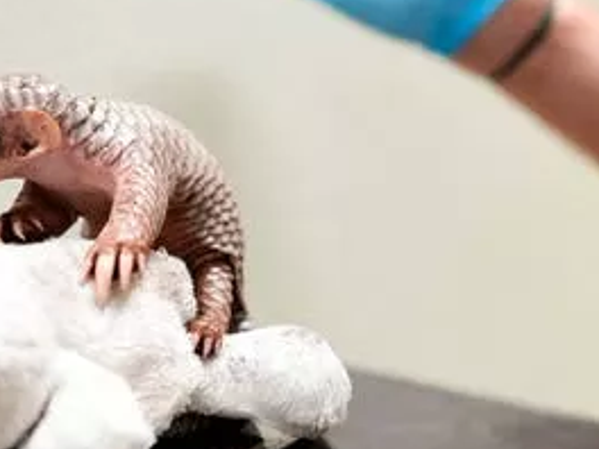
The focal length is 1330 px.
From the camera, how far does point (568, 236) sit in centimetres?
119

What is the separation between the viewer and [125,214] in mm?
414

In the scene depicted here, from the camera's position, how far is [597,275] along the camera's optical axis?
4.02ft

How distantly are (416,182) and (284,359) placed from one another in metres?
0.59

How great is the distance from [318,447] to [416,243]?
57 centimetres

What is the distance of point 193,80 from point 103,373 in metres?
0.47

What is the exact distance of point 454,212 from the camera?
3.50 feet

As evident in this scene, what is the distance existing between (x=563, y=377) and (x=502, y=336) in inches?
4.0

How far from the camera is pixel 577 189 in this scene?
1189 mm

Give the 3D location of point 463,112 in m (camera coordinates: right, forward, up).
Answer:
(0.13, 1.06, 0.09)

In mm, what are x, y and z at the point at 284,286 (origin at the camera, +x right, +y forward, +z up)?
(-10, 925, -43)

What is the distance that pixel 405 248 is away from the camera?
1.03 meters

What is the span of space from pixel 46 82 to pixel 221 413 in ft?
0.41

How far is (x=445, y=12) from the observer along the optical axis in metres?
0.86

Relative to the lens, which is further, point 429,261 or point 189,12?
point 429,261

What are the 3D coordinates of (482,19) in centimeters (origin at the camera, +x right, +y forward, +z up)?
(12, 86, 13)

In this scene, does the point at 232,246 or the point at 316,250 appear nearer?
the point at 232,246

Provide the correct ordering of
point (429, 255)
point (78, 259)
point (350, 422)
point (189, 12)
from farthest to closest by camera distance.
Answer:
point (429, 255), point (189, 12), point (350, 422), point (78, 259)

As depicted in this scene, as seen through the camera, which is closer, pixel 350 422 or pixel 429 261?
pixel 350 422

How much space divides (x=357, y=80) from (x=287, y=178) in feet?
0.34

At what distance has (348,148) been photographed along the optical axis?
967 mm

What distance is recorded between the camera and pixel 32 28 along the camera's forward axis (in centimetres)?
74

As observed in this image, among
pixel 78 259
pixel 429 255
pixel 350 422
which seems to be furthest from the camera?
pixel 429 255
